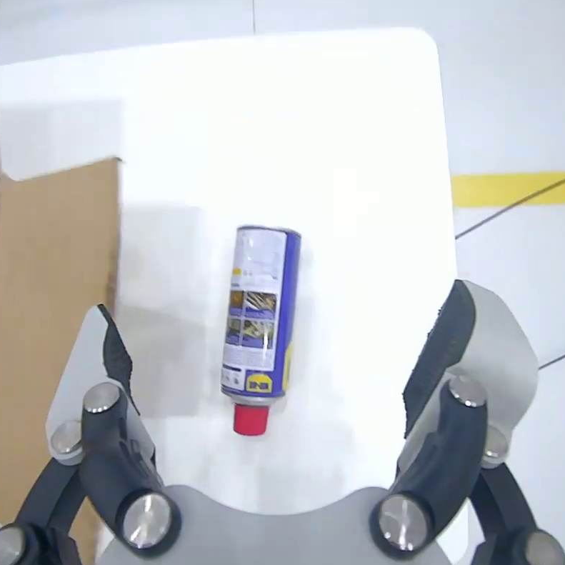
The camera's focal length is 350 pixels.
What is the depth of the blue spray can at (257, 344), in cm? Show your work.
Actual size ≈ 19.1 cm
Edges: (248, 436), (269, 228)
Apparent size = √((269 − 248)² + (436 − 228)²) = 209 px
Depth = focal length × actual size ÷ apparent size = 350 × 19.1 ÷ 209 = 32.0 cm
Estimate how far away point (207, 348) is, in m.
0.37
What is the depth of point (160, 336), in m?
0.38
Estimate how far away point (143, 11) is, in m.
1.11
